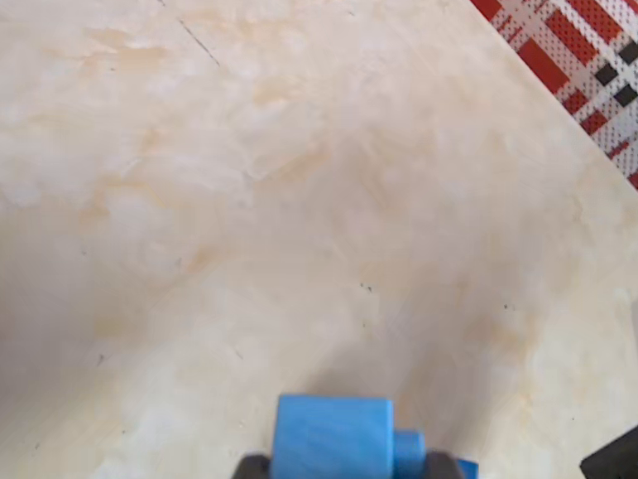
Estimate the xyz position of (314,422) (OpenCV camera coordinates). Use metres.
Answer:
(-0.001, 0.027, 0.094)

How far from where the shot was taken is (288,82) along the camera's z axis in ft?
1.285

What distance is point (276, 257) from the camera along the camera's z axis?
0.324 meters

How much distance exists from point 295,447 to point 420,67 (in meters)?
0.432

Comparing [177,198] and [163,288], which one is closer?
[163,288]

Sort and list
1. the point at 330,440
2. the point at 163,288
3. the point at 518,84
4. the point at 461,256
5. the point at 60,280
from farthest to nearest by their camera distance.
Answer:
the point at 518,84, the point at 461,256, the point at 163,288, the point at 60,280, the point at 330,440

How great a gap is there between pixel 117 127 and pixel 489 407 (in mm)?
267

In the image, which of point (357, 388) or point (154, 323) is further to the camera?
point (357, 388)

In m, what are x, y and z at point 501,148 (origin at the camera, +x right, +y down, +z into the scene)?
(0.160, -0.075, 0.476)

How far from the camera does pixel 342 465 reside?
0.295 feet

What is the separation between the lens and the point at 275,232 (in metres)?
0.330

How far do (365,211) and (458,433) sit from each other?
13.6 cm

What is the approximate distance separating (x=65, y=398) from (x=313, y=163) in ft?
0.634

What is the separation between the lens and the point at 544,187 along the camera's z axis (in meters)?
0.480

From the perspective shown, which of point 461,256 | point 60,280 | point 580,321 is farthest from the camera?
point 580,321

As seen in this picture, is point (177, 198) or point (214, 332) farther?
point (177, 198)

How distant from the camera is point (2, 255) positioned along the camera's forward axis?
0.843 feet

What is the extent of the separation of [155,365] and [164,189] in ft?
0.294

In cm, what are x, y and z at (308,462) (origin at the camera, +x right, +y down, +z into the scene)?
(-0.1, 3.1, 9.0)

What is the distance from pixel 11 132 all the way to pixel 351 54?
25.7 cm

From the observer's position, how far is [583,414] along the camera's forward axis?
381mm

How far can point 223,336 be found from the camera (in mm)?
289

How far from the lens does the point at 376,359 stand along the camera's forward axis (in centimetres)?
32.5
